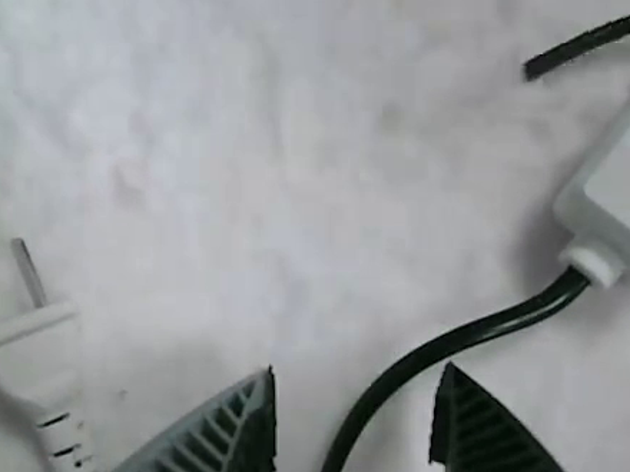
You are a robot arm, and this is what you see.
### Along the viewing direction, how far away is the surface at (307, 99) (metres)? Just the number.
0.137

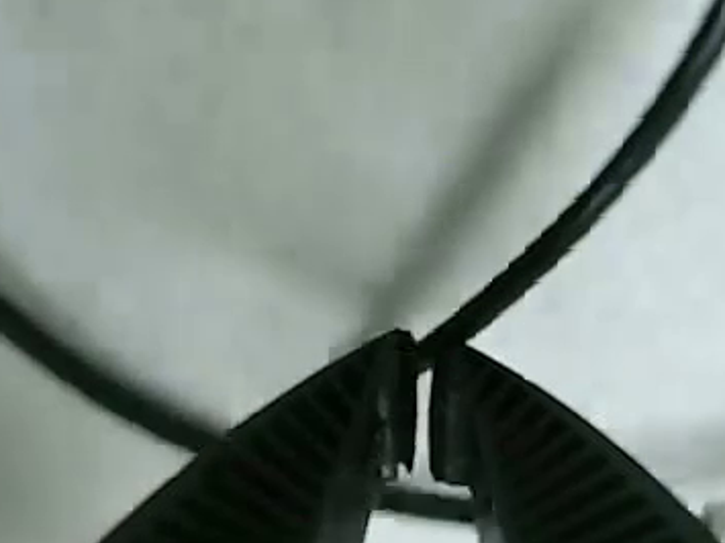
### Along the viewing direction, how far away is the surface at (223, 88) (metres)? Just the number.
0.118

